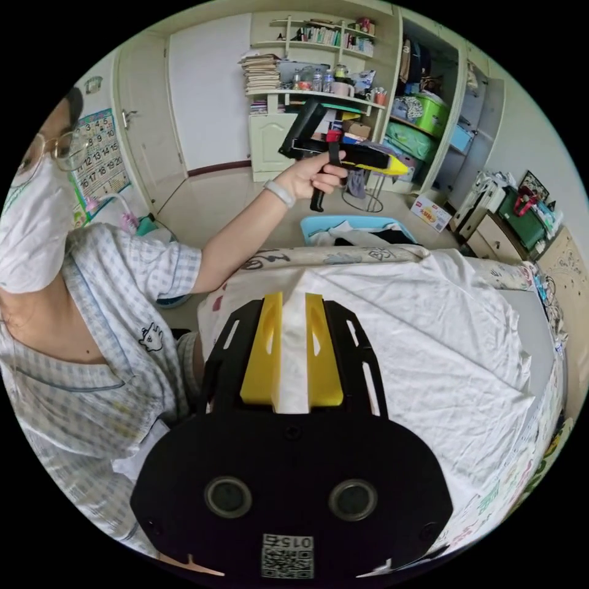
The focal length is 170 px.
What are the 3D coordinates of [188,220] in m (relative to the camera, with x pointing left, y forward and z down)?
(0.991, 1.314, -0.730)

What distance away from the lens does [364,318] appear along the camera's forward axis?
28.4 centimetres

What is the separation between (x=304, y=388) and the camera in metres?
0.23

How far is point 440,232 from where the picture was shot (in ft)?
4.60

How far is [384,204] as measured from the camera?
60.66 inches

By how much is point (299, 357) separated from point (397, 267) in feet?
0.89

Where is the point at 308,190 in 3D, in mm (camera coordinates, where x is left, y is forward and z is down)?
(-23, 287, -205)

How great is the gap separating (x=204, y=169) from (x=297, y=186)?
2712mm

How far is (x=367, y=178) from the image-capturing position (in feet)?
5.22

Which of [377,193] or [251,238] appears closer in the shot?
[251,238]

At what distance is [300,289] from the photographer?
0.29m

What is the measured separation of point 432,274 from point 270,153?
6.488 feet

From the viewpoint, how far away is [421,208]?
4.700 ft

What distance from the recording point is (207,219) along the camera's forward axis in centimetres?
130.6

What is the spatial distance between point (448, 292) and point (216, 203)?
6.101 ft

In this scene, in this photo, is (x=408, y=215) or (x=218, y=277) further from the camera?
(x=408, y=215)

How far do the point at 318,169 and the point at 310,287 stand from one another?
0.21m

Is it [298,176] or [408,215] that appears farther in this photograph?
[408,215]

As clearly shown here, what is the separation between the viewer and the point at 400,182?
1.66 metres

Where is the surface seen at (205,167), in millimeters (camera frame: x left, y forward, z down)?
(1315, 1882, -1931)

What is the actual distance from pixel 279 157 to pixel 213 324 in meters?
2.00
